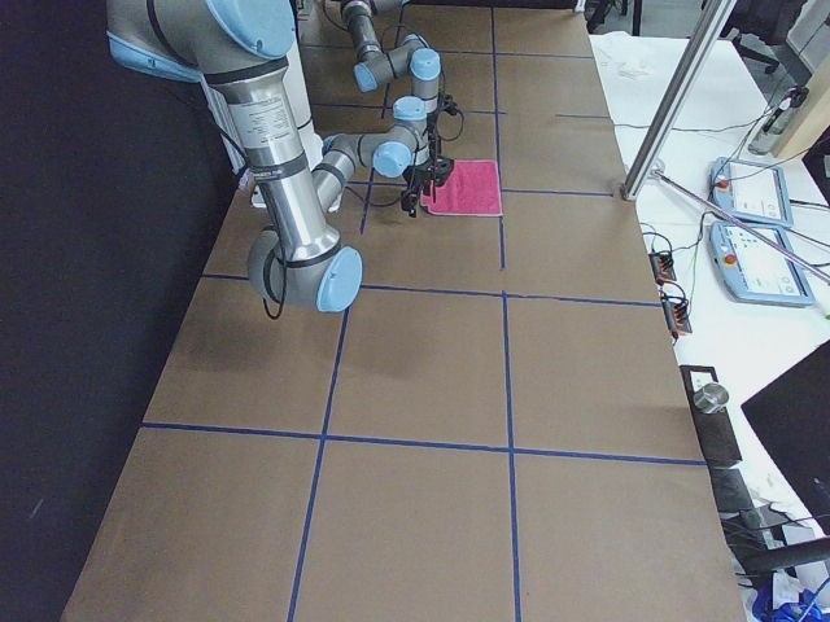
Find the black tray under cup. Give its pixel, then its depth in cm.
(719, 441), 105.5 cm
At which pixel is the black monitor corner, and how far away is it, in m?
(790, 415), 0.890 m
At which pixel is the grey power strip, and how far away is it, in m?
(765, 138), 1.670 m
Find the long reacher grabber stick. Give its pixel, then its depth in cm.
(785, 253), 141.0 cm
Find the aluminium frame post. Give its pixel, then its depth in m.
(710, 21), 1.024 m
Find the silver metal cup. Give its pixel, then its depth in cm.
(711, 397), 108.3 cm
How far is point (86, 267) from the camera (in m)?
0.943
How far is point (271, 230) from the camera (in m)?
0.929
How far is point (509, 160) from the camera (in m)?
1.547
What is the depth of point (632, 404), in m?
1.061
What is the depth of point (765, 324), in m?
1.305
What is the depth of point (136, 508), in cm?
94.0
